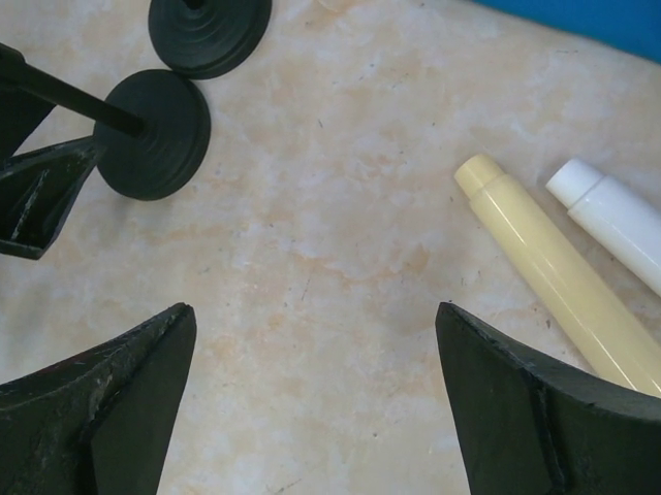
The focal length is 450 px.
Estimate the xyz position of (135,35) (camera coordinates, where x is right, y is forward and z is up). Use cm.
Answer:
(-17.8, 40.4, 19.3)

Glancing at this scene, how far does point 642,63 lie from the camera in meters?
0.271

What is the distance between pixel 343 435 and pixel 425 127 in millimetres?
219

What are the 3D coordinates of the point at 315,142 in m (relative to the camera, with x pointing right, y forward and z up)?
(-0.011, 0.335, 0.078)

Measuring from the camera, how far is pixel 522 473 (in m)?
0.085

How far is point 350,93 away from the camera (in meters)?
0.330

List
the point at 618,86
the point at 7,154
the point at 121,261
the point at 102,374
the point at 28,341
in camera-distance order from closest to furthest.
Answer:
the point at 102,374 → the point at 618,86 → the point at 7,154 → the point at 121,261 → the point at 28,341

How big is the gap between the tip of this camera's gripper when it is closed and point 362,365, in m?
0.169

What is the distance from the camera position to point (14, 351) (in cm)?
40.8

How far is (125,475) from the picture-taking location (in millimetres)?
94

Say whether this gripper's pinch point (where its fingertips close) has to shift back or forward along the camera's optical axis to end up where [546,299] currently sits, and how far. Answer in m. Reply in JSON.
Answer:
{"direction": "forward", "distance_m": 0.104}

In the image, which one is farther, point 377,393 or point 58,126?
point 58,126

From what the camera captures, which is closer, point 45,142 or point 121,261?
point 121,261

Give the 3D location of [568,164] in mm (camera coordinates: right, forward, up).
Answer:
(136, 255, 48)

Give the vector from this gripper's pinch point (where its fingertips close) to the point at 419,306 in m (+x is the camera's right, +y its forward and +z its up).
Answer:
(0.064, 0.148, -0.018)

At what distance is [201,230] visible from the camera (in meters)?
0.358

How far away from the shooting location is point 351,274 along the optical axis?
314 mm

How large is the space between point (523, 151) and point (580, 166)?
0.140ft

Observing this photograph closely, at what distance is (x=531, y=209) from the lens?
0.256m

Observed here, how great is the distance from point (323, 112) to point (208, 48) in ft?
0.366

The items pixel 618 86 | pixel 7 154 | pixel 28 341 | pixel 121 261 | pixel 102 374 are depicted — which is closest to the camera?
pixel 102 374

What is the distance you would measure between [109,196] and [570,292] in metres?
0.365

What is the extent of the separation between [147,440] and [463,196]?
245 mm

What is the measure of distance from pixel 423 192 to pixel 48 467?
27.0 cm

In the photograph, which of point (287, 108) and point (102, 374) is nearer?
point (102, 374)

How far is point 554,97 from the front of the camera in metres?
0.285

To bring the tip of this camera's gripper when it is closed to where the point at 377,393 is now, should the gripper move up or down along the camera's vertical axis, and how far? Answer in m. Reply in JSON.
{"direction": "down", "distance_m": 0.077}
